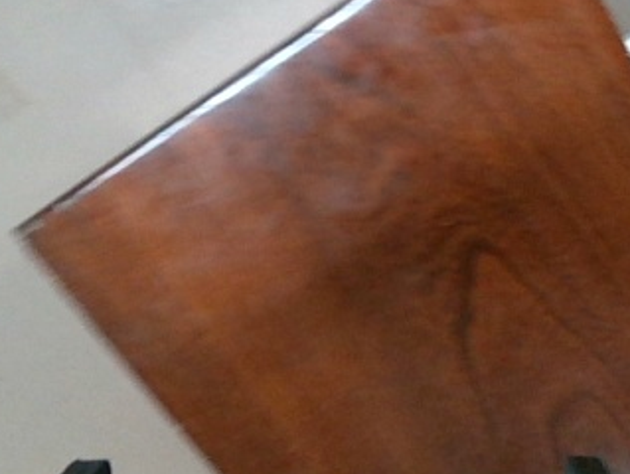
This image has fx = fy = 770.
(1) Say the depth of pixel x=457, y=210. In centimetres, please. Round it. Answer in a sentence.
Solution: The range from the camera to pixel x=457, y=210 is 32 cm.
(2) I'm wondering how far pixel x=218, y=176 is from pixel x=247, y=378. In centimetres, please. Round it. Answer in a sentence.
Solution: distance from pixel x=247, y=378 to pixel x=218, y=176 is roughly 9 cm
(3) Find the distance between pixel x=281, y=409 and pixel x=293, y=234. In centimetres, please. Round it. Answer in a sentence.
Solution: distance from pixel x=281, y=409 to pixel x=293, y=234 is roughly 8 cm
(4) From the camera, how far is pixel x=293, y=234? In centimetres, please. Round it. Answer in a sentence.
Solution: The distance between the lens and pixel x=293, y=234 is 33 cm.
